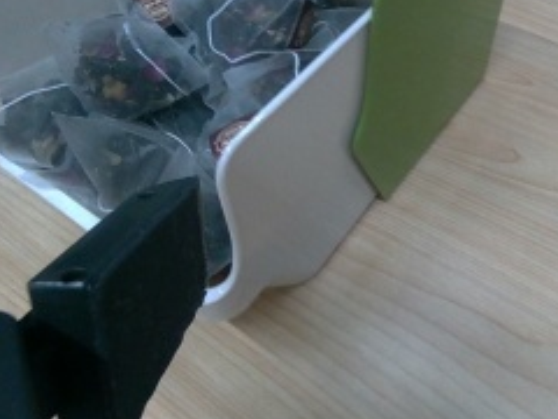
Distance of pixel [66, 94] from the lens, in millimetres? I'd say 204 mm.
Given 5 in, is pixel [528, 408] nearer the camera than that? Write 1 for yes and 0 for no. 0
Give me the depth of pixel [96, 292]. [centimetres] About 6.6 cm from the camera.
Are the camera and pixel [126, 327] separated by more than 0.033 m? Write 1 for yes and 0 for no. 1
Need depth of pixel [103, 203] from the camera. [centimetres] That's 19.2 cm.
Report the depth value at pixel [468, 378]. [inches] It's about 7.7 in away.
